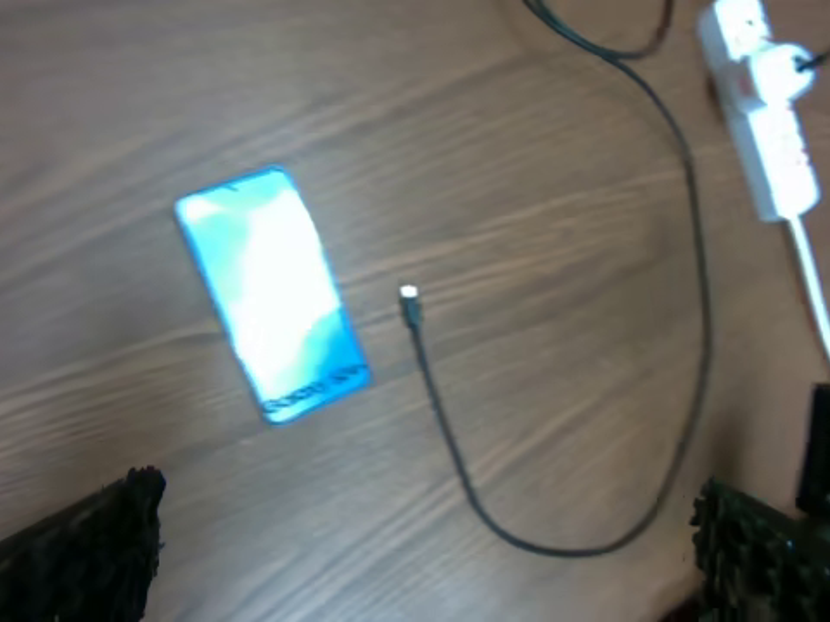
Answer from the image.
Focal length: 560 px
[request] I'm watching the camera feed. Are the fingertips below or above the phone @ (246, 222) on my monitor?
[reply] The fingertips appear below the phone @ (246, 222) in the camera image.
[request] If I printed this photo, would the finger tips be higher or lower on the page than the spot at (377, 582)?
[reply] In the photo, the finger tips appear higher than the spot at (377, 582).
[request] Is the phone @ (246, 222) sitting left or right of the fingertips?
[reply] Should be left.
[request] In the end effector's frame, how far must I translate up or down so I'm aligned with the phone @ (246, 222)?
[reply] Move the gripper 0.035 metres down.
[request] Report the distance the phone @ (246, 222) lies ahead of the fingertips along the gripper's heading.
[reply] Approx. 0.280 metres.
